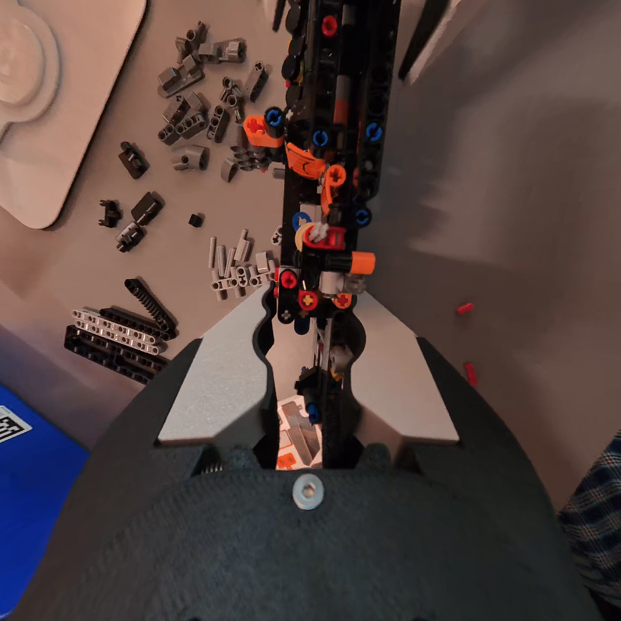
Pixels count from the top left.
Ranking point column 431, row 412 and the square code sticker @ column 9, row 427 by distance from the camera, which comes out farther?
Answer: square code sticker @ column 9, row 427
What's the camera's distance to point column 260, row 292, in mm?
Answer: 120
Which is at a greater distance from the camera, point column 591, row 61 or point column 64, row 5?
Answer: point column 64, row 5
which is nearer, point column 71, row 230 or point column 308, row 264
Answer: point column 308, row 264
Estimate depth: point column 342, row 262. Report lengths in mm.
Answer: 88
